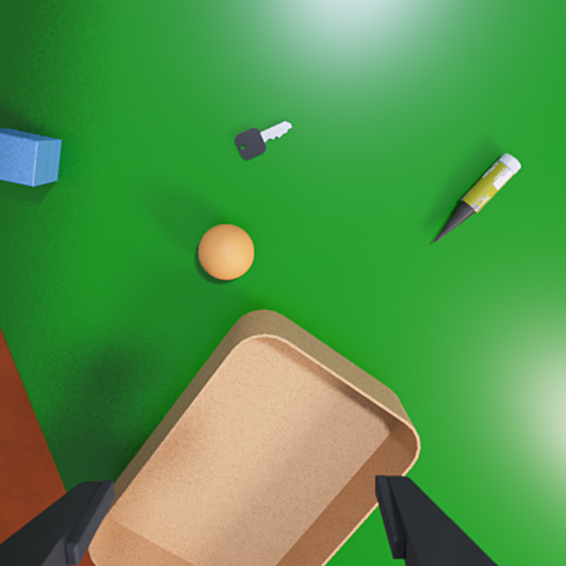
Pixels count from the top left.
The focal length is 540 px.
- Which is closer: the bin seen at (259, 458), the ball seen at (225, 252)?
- The ball
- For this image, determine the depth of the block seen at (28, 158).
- ~14.4 inches
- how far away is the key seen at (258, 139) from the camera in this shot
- ~16.3 inches
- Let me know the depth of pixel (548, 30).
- ~16.0 inches
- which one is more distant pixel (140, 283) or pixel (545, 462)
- Pixel (545, 462)
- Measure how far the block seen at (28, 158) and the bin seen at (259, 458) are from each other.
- ~12.3 inches
